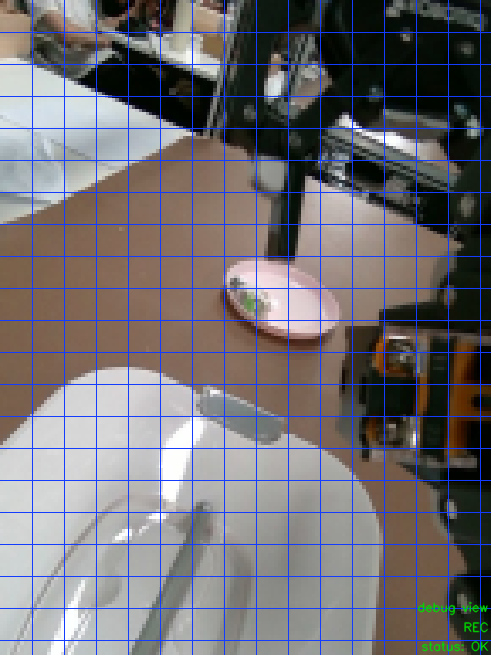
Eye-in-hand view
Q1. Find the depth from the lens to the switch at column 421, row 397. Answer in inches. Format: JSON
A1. {"result_in": 4.5}

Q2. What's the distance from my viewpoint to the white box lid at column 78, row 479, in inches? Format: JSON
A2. {"result_in": 11.5}

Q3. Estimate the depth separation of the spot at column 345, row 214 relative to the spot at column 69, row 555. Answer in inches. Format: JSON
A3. {"result_in": 37.6}

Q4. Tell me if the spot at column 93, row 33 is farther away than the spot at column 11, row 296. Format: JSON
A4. {"result": true}

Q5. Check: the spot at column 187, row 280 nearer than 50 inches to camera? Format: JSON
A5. {"result": true}

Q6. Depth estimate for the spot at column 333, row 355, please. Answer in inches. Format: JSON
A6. {"result_in": 28.9}

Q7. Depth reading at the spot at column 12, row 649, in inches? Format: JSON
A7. {"result_in": 8.5}

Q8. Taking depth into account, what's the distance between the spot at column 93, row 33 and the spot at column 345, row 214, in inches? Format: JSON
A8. {"result_in": 60.1}

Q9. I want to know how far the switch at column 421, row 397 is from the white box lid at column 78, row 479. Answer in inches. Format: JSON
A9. {"result_in": 9.2}

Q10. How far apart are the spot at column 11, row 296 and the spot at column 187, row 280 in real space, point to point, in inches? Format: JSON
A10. {"result_in": 9.8}

